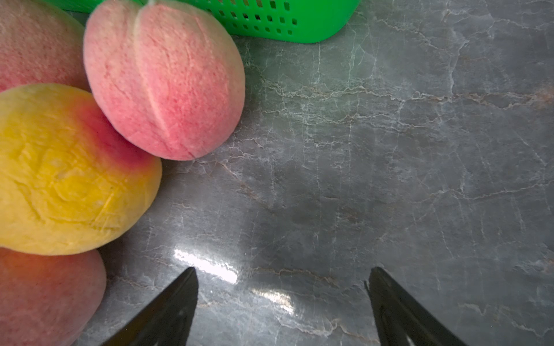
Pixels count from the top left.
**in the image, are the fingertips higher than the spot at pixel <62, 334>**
yes

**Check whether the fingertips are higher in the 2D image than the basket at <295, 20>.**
no

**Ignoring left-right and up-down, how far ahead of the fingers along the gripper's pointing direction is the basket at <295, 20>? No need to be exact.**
8 cm

